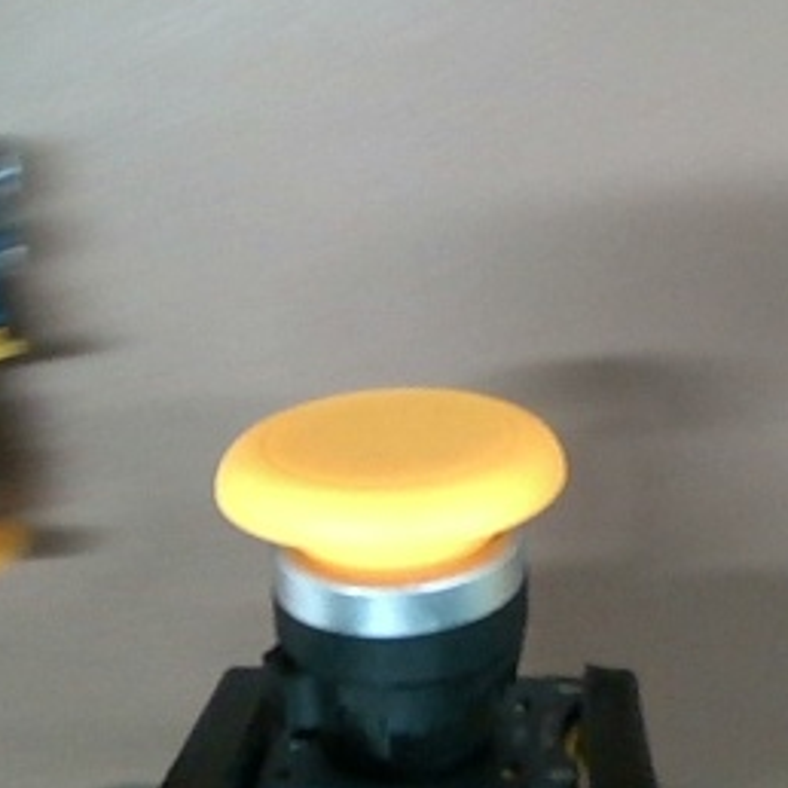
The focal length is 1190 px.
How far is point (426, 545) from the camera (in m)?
0.119
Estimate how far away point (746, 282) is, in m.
0.198
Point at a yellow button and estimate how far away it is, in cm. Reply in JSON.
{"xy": [386, 484], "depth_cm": 12.2}
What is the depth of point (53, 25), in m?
0.203
